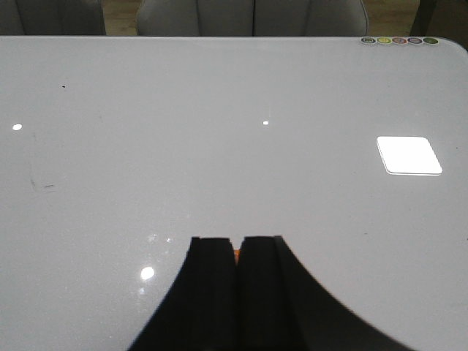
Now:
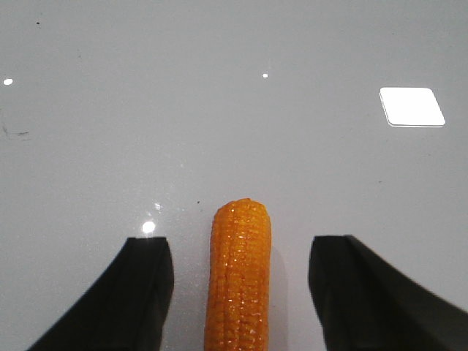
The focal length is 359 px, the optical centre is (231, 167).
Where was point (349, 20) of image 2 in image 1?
[347, 75]
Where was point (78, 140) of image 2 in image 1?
[99, 191]
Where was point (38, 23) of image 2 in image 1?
[64, 86]
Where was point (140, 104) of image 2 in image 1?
[155, 157]
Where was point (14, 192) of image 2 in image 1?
[39, 241]
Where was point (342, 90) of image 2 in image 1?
[342, 140]
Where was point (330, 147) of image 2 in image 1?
[332, 195]
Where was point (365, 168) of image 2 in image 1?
[366, 215]
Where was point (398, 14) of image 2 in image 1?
[393, 68]
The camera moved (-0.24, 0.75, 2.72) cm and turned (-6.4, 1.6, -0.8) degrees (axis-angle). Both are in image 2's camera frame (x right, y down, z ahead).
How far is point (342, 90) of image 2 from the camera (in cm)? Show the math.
In image 1: (342, 140)
Lens distortion: small
Corrected for the turn = (342, 140) rotated by (6.4, -1.6, 0.8) degrees = (333, 101)
Parallax in y = 101 - 90 = 11 px
Pixels from centre = 101 - 167 = -66 px
Depth = (focal length * move down - pixels from centre * move ahead) / parallax = (359 * 0.75 - (-66) * 2.72) / 11 = (269.25 - (-179.52)) / 11 = 448.77 / 11 = 40.8 cm
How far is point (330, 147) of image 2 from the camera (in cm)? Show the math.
In image 1: (332, 195)
Lens distortion: small
Corrected for the turn = (332, 195) rotated by (6.4, -1.6, 0.8) degrees = (321, 156)
Parallax in x = 321 - 330 = -9 px, too small to triangulate
Estimated depth ~ 35.6 cm
